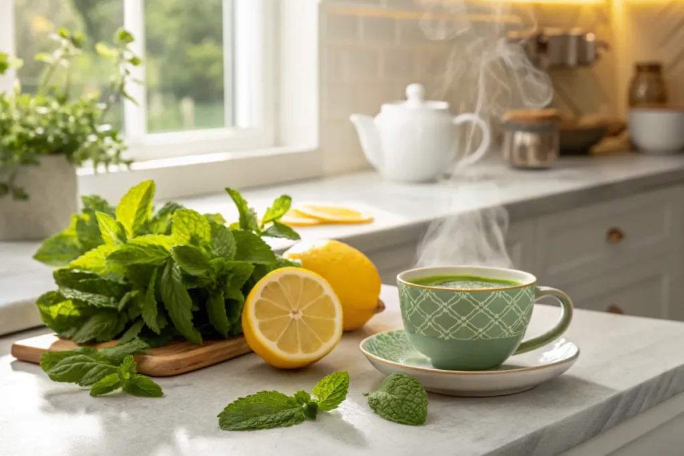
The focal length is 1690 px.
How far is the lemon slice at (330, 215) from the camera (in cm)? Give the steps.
Opposite edges: (299, 212), (371, 216)
Physical span: about 7.1 cm
Apparent span = sqrt((371 - 299)^2 + (216 - 212)^2) = 72 px
Distance from the camera = focal length * physical span / apparent span = 1690 * 7.1 / 72 = 166.7 cm
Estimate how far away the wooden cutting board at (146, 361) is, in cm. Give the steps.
Opposite edges: (10, 348), (250, 351)
Physical span: about 15.9 cm
Apparent span = sqrt((250 - 10)^2 + (351 - 348)^2) = 240 px
Distance from the camera = focal length * physical span / apparent span = 1690 * 15.9 / 240 = 112.0 cm
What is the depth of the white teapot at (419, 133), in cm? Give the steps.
Opposite edges: (373, 166), (477, 115)
Physical span: about 14.9 cm
Apparent span = sqrt((477 - 373)^2 + (166 - 115)^2) = 116 px
Distance from the camera = focal length * physical span / apparent span = 1690 * 14.9 / 116 = 217.1 cm
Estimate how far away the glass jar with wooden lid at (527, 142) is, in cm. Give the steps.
Opposite edges: (531, 109), (531, 169)
Physical span: about 8.5 cm
Apparent span = 169 - 109 = 60 px
Distance from the camera = focal length * physical span / apparent span = 1690 * 8.5 / 60 = 239.4 cm
